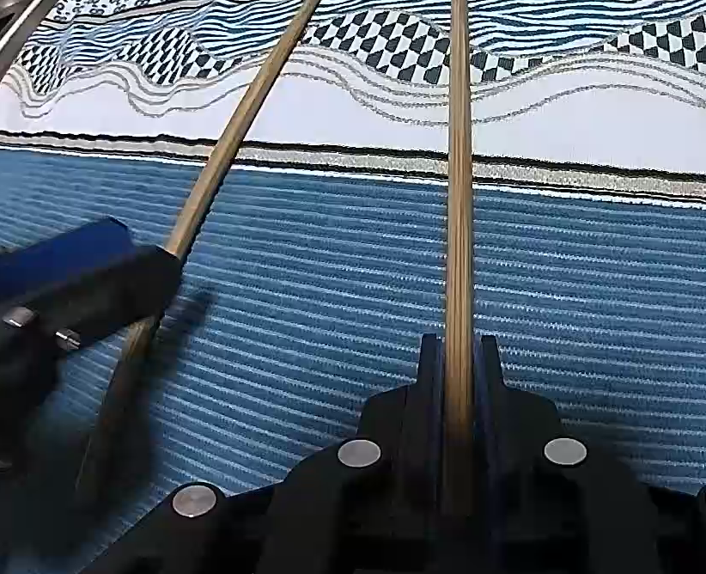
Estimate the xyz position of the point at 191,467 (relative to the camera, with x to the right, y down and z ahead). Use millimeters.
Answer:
(-48, 53, 144)

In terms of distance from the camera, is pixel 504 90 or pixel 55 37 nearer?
pixel 504 90

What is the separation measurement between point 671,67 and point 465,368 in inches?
4.95

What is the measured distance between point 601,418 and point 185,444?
0.374 feet

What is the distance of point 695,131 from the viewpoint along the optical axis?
13.2 cm

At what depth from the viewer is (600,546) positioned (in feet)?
0.188

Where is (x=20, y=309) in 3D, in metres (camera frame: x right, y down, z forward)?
(-0.075, 0.007, 0.101)

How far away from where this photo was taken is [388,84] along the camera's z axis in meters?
0.179

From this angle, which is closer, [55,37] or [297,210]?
[297,210]

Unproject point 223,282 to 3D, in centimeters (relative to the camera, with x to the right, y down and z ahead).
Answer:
(-4.1, -0.1, 16.6)

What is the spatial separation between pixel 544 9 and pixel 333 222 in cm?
11.6

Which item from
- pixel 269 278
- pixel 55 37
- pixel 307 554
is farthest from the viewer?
pixel 55 37

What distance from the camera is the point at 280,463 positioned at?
5.35 inches

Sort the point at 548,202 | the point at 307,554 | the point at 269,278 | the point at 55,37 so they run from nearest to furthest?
the point at 307,554 < the point at 548,202 < the point at 269,278 < the point at 55,37

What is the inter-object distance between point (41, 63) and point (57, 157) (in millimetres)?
120

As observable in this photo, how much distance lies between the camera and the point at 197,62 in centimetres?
22.1

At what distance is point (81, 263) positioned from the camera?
148 mm

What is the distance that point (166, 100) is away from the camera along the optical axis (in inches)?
8.66

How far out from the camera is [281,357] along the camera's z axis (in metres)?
0.149

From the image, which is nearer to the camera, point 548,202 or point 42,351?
point 42,351

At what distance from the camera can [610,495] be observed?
2.60 inches

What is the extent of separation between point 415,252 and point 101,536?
13.6 centimetres

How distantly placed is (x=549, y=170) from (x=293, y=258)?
0.081 metres
